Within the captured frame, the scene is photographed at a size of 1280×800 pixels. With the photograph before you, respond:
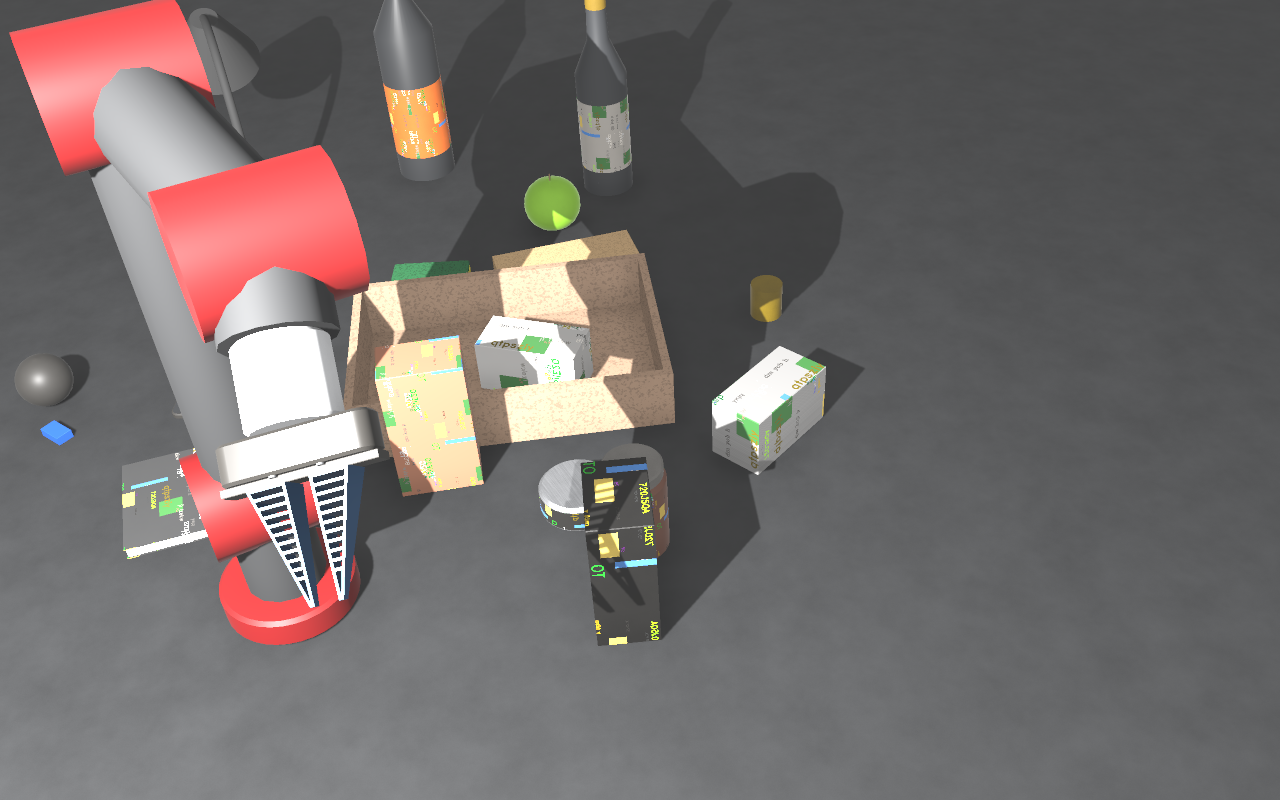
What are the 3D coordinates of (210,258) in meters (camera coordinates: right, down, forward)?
(-0.271, -0.089, 0.766)

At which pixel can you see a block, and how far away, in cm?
(57, 432), 147.7 cm

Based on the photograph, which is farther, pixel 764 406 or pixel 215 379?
pixel 764 406

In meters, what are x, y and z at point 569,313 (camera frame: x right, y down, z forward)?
(-0.095, -0.116, 1.630)

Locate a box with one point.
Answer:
(768, 409)

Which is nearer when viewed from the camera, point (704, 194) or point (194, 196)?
point (194, 196)

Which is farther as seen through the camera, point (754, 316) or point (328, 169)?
point (754, 316)

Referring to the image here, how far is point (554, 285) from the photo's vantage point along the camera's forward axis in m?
1.606

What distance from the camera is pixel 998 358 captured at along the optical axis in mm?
1516

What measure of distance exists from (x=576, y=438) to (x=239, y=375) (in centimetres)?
67.9

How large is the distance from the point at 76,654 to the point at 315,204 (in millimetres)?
680

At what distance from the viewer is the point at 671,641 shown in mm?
1199

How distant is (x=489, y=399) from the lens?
139.4 cm

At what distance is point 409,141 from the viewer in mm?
1889

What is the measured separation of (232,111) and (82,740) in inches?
35.28

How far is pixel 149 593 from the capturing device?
4.206 feet

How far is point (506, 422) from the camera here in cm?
141.9

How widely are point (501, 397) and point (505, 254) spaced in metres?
0.354

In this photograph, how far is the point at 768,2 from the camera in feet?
7.936
